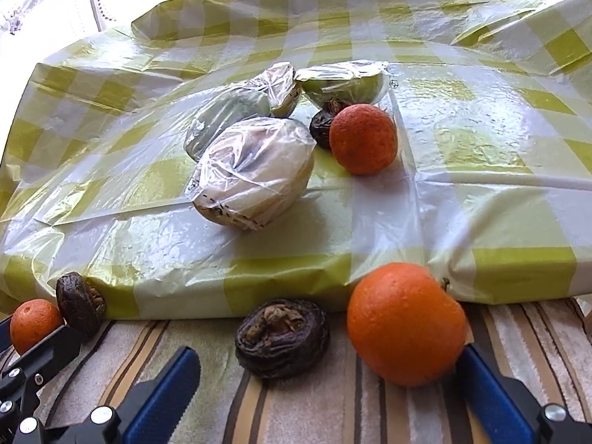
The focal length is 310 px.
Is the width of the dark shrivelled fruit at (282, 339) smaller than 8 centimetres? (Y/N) Y
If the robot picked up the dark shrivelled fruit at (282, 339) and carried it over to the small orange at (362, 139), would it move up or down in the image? up
